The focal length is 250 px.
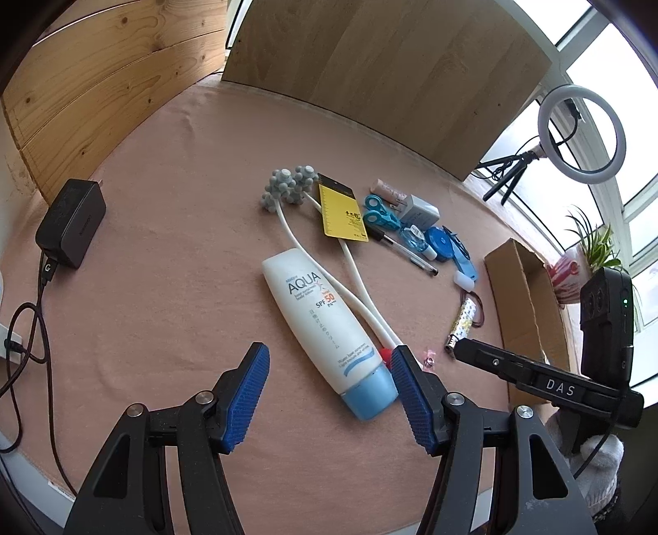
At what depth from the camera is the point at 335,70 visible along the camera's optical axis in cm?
32.3

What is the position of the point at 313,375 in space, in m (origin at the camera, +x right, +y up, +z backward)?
(-0.012, -0.070, -0.182)

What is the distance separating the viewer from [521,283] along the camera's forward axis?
0.942ft

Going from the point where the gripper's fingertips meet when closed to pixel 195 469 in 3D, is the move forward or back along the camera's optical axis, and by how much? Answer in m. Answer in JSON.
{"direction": "back", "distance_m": 0.087}

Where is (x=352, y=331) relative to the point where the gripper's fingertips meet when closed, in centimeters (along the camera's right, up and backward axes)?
(1.6, -0.1, -5.0)

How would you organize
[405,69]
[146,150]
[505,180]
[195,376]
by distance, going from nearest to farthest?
[195,376] < [146,150] < [405,69] < [505,180]

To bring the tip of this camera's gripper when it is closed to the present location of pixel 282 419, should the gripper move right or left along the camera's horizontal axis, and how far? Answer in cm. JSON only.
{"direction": "left", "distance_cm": 3.3}

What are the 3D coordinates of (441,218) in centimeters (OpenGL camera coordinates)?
(17.2, 9.8, -35.8)

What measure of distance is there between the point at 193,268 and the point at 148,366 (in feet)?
0.272

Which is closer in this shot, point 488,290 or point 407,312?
point 407,312

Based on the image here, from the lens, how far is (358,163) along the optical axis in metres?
0.331

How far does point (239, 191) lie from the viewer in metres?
0.226

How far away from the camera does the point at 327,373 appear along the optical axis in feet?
0.559

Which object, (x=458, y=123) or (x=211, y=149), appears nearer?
(x=211, y=149)

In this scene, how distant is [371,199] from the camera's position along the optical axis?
28.9cm

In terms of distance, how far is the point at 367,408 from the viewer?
16.5 centimetres

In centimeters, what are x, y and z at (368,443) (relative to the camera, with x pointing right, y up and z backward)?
(3.1, -12.9, -17.2)

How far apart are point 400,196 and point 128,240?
304 millimetres

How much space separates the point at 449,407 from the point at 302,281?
138 mm

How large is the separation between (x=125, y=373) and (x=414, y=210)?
329mm

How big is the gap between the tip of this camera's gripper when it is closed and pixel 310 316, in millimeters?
48

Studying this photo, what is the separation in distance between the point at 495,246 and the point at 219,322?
482mm

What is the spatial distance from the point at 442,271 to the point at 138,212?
1.120ft

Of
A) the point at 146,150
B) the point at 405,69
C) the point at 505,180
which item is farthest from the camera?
the point at 505,180

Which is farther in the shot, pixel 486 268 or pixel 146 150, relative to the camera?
pixel 486 268

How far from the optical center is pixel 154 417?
6.1 centimetres

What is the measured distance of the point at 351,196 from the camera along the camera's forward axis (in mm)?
280
